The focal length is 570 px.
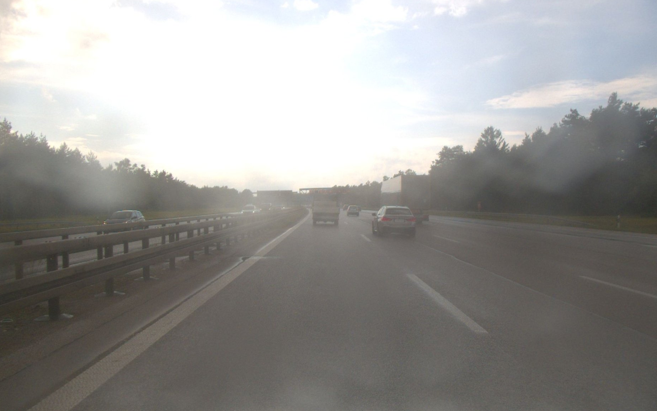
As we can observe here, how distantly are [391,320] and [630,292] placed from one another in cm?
523

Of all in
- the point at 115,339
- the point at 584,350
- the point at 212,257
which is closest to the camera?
the point at 584,350

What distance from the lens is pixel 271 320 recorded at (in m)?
7.72

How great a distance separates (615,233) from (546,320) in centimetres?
3681

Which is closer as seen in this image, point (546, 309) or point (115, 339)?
point (115, 339)

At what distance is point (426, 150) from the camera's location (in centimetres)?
4807

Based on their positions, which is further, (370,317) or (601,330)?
(370,317)

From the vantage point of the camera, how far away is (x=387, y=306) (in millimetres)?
8848

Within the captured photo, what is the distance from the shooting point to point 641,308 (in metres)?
8.64

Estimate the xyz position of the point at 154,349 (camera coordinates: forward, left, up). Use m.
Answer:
(6.24, 1.88, -1.48)

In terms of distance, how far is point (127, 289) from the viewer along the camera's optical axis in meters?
10.3

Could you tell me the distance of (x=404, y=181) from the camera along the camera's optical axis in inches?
1890

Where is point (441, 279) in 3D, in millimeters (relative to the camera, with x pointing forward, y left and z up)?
(11910, -2350, -1475)

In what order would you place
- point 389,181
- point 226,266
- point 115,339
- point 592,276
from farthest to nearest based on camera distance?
point 389,181 → point 226,266 → point 592,276 → point 115,339

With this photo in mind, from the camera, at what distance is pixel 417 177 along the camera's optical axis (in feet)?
158

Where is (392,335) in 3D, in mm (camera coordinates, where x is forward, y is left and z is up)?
(6846, -762, -1473)

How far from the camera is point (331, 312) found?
8.22 metres

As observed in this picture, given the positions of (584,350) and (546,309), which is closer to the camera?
(584,350)

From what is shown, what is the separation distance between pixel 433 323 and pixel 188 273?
697cm

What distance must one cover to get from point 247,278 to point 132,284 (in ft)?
7.36

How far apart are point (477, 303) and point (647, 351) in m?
3.18

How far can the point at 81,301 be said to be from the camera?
9.27 m

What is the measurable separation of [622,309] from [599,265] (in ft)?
23.1
